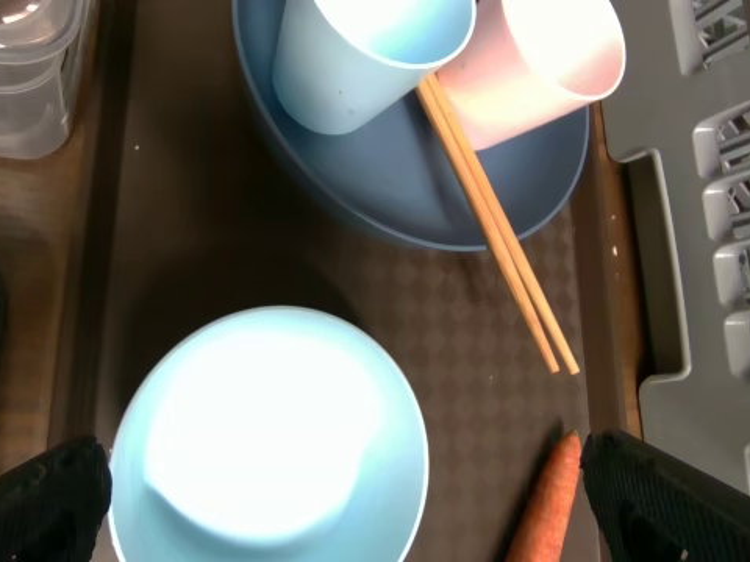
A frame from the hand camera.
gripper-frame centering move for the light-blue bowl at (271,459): Left by 3 cm, down by 10 cm
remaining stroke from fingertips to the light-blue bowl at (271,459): 10 cm
